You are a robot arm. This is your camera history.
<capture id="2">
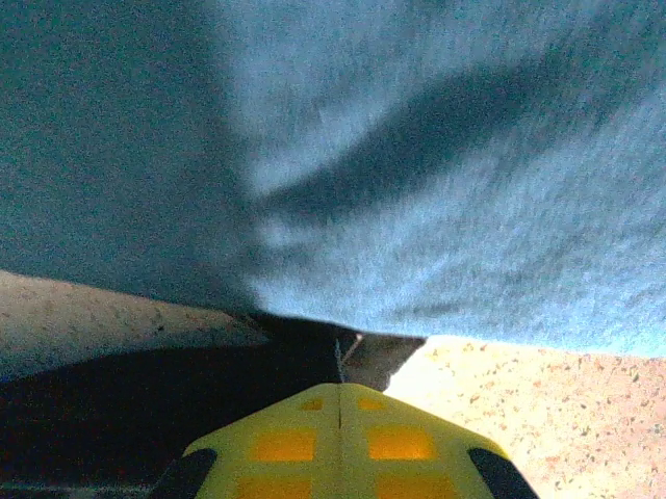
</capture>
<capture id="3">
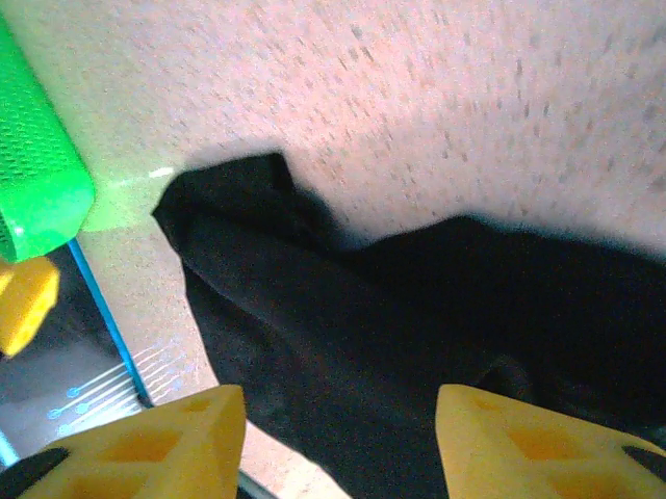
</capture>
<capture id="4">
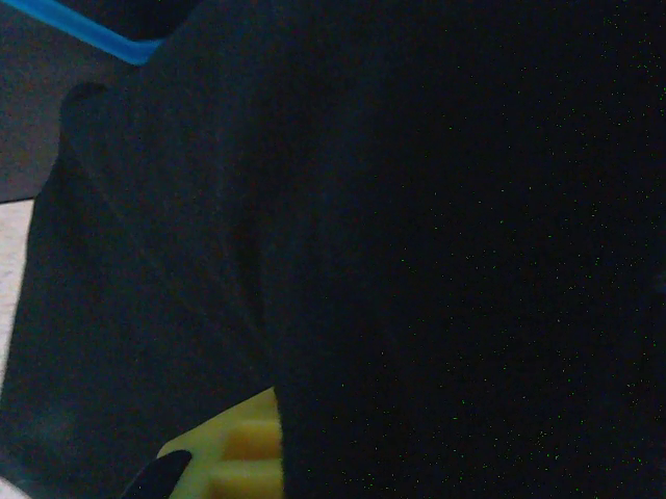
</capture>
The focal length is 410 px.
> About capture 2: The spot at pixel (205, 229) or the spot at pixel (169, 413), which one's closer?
the spot at pixel (205, 229)
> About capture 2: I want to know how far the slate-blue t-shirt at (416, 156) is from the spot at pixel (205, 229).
approximately 4.3 cm
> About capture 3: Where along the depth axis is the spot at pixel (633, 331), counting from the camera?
approximately 14.5 cm
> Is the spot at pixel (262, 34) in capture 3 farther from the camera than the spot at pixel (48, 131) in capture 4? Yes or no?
no
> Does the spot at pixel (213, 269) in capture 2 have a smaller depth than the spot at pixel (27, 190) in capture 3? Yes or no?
yes
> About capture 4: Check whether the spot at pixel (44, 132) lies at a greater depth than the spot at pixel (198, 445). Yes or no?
yes
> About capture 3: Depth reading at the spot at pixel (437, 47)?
approximately 15.6 cm
